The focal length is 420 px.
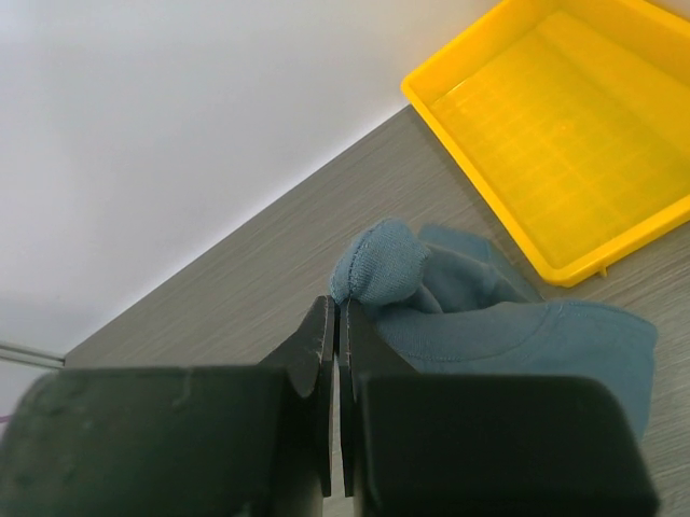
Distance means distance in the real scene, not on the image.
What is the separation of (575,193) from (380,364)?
1.476 ft

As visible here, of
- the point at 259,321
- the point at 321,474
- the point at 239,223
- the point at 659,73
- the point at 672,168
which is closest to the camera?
the point at 321,474

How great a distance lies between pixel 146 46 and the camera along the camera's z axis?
0.517 meters

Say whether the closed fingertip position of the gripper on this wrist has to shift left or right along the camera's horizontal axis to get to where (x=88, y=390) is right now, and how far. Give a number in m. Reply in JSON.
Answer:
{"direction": "left", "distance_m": 0.018}

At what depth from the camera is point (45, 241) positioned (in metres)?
0.701

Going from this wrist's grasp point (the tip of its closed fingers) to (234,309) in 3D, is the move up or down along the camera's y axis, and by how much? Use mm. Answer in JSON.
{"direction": "down", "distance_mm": 66}

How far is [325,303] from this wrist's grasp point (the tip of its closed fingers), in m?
0.014

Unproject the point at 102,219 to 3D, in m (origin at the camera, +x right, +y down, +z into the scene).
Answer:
(-0.406, -0.065, 0.697)

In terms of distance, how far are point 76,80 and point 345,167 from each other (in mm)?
381

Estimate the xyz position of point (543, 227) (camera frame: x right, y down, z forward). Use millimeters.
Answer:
(215, -33, 459)

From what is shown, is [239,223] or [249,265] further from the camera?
[239,223]

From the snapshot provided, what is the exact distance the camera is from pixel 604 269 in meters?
0.392

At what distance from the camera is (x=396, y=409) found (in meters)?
0.033

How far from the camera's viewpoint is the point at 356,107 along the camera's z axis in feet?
2.162

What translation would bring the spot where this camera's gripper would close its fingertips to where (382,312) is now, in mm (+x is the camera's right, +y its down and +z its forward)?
(16, 3, 11)

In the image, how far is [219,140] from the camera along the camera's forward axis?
64.2 centimetres

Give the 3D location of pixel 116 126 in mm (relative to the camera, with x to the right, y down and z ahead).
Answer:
(-320, -183, 583)

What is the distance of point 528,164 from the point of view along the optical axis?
19.66 inches

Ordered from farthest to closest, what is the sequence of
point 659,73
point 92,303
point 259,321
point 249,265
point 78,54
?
1. point 92,303
2. point 249,265
3. point 259,321
4. point 78,54
5. point 659,73

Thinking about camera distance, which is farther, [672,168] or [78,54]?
[78,54]

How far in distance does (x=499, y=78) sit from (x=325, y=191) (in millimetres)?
302

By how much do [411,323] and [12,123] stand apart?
625 mm

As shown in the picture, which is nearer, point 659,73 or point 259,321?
point 659,73

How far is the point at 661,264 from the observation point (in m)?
0.386

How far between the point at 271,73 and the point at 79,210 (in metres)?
0.382

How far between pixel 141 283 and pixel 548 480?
91.8 centimetres

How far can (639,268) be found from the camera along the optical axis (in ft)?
1.293
